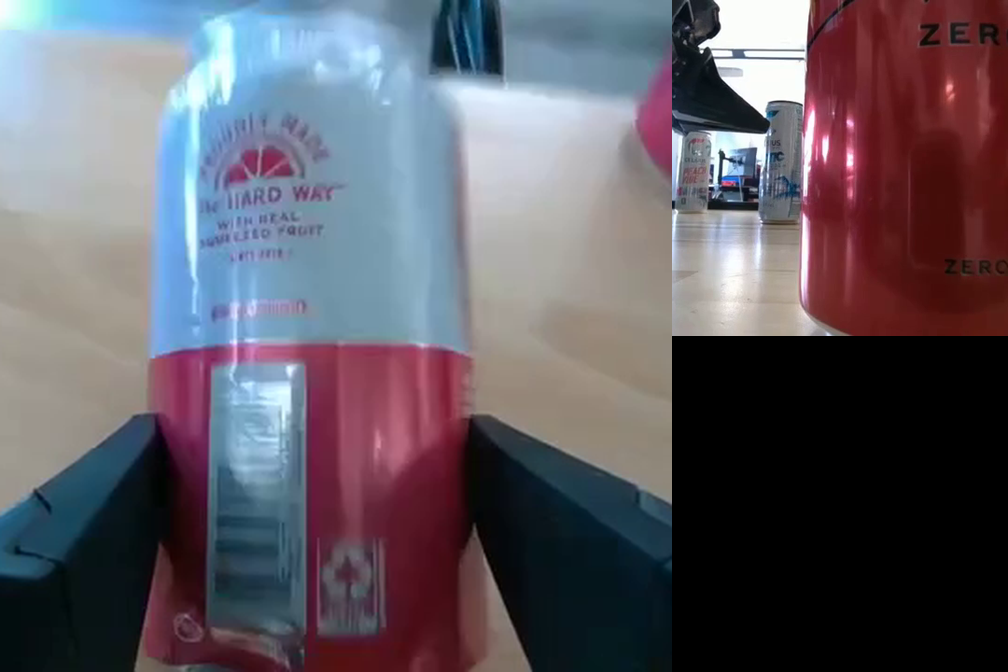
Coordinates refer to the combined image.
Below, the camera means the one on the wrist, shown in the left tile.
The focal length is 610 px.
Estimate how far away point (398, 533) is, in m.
0.083
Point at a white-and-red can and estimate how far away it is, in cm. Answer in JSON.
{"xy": [310, 355], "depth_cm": 8.5}
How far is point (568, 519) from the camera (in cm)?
7.2
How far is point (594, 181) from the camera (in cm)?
19.8
